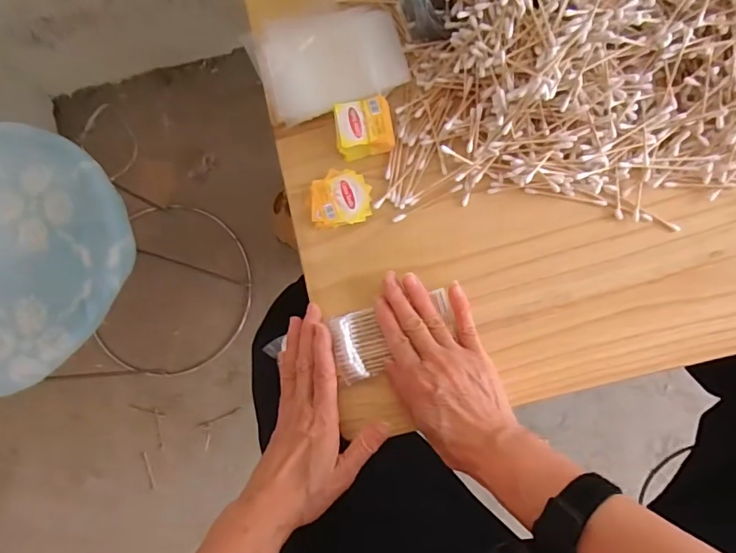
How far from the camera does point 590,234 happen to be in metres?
0.417

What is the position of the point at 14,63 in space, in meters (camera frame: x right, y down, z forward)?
(-0.651, -0.393, 0.881)

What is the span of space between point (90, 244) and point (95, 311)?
7.6 cm

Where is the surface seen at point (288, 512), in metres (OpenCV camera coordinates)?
(-0.059, 0.175, 0.355)

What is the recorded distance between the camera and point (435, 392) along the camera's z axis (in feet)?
1.203

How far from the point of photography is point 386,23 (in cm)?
42.3

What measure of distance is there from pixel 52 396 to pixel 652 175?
1049 millimetres

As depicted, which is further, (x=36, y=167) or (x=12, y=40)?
(x=12, y=40)

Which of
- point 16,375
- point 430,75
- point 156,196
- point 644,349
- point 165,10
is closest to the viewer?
point 644,349

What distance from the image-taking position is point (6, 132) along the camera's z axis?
55.2cm

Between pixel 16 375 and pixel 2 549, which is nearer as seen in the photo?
pixel 16 375

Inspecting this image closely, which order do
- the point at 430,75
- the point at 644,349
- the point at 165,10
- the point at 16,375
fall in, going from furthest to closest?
the point at 165,10 > the point at 16,375 > the point at 430,75 > the point at 644,349

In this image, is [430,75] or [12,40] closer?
[430,75]

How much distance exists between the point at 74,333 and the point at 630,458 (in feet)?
2.924

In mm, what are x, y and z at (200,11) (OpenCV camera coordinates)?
(-304, -482, 870)

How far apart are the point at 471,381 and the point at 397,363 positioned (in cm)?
6.0

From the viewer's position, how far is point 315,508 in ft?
1.196

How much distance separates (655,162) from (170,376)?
2.821 feet

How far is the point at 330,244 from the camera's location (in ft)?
1.418

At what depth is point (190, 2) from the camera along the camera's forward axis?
841 millimetres

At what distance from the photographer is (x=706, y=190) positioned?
1.350ft

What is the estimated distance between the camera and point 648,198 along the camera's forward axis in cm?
41.4

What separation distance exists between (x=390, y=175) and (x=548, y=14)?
17.8 centimetres
